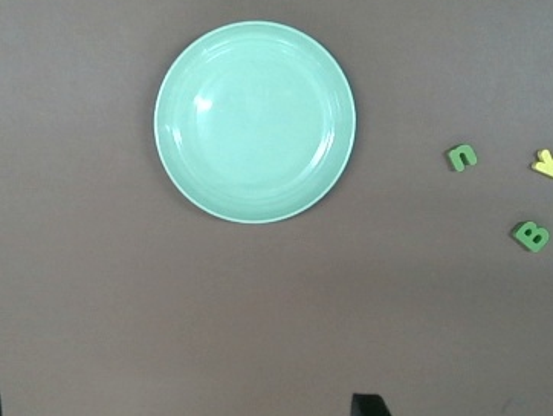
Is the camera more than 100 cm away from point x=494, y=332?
No.
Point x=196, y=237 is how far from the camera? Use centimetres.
62.8
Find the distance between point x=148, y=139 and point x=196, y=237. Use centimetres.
11.5
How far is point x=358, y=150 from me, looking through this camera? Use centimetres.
62.5
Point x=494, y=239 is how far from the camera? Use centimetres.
64.7
